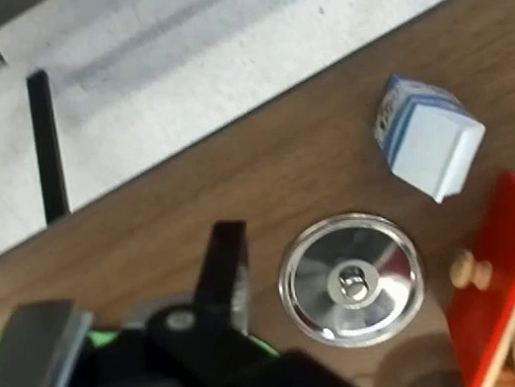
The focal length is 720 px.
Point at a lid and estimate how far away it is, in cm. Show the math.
Location: (349, 283)
Endpoints: (283, 304), (417, 259)
Size in the image = √((417 − 283)² + (304 − 259)²) = 141 px
Real size ≈ 9.5 cm
Distance from the camera = focal length × real size ÷ size in the image = 720 × 9.5 ÷ 141 = 48.5 cm
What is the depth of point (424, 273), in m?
0.49
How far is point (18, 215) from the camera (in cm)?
122.9
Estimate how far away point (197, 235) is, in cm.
46.8
